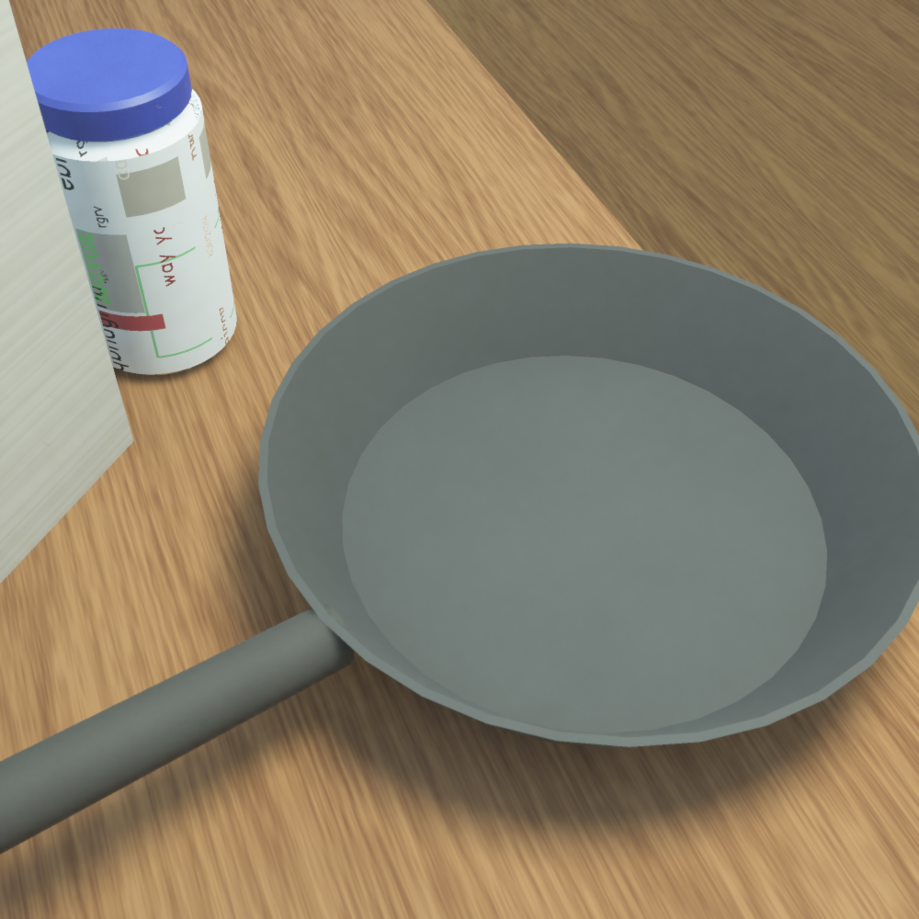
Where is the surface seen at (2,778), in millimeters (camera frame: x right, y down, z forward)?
(-119, 83, 289)

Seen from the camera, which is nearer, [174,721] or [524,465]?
[174,721]

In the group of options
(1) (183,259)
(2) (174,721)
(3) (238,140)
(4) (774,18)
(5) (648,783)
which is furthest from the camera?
(4) (774,18)

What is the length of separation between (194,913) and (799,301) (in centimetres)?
156.7

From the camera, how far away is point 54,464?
41.5cm

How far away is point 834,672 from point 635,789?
0.241 feet

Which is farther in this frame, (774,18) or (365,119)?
(774,18)

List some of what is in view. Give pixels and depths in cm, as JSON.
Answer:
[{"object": "jar", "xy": [139, 195], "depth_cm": 41.4}]

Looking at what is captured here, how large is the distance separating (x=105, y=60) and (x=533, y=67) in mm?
1924

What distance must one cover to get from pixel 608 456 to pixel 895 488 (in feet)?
0.360

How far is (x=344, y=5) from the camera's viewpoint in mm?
728

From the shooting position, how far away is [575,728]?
36.9 cm

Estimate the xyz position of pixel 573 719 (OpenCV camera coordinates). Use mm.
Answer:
(38, 87, 371)

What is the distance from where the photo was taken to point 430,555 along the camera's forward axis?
0.416 metres

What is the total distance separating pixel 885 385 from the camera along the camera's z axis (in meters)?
0.424

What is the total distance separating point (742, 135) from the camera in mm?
2049

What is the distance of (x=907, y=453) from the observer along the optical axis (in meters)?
0.405

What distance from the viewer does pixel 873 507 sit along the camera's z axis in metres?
0.409
